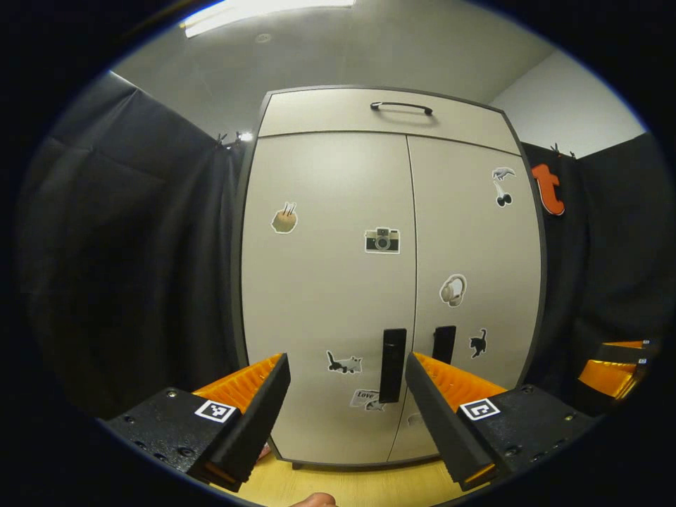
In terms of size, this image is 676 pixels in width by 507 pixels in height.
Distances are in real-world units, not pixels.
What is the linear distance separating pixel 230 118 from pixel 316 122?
0.601m

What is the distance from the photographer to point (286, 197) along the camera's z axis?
41.3 cm

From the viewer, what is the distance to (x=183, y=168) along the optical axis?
0.530 m

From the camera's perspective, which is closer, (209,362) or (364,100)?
(364,100)

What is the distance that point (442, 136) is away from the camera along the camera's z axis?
394 millimetres

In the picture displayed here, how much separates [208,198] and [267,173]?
33.6 cm

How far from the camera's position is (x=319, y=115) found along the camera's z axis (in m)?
0.406

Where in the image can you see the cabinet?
(389,282)

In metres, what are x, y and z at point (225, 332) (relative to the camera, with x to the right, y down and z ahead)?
(-0.365, 0.288, 0.623)

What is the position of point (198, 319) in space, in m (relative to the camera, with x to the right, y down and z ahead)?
(-0.426, 0.225, 0.567)

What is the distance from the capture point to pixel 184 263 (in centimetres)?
55.7

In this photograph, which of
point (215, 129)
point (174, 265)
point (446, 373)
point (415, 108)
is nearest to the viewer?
point (446, 373)

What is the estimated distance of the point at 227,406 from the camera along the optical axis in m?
0.064

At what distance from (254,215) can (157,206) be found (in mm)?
327

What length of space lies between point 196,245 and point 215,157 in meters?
0.347

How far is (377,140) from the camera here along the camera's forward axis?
40.3cm

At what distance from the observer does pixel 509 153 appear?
0.398 meters

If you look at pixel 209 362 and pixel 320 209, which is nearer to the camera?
pixel 320 209
